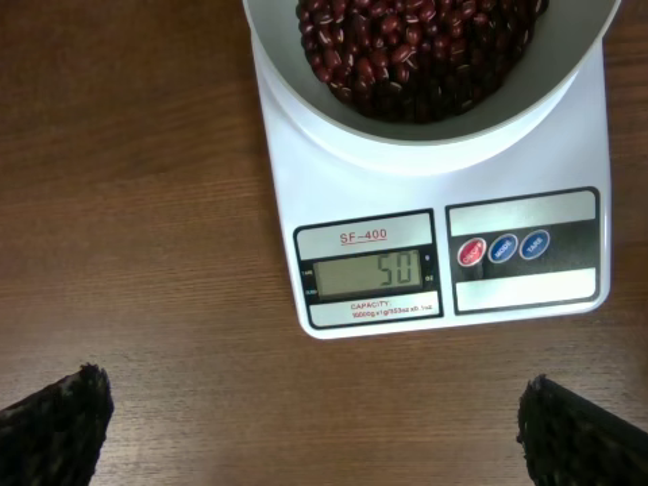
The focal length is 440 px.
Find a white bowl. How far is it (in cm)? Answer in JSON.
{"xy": [525, 100], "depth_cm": 14.5}
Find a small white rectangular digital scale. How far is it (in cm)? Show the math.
Pixel: (465, 247)
Opposite edges: (280, 214), (609, 175)
Span in the image = √((609 − 280)² + (214 − 175)²) = 331 px
Physical span ≈ 15.2 cm
Distance from the camera = focal length × physical span ÷ span in the image = 440 × 15.2 ÷ 331 = 20.2 cm
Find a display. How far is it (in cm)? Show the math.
Pixel: (371, 274)
Opposite edges: (317, 282), (420, 267)
Span in the image = √((420 − 317)² + (282 − 267)²) = 104 px
Physical span ≈ 5.2 cm
Distance from the camera = focal length × physical span ÷ span in the image = 440 × 5.2 ÷ 104 = 22.0 cm
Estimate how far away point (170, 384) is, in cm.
26.3
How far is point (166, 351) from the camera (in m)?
0.261
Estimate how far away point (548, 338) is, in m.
0.230
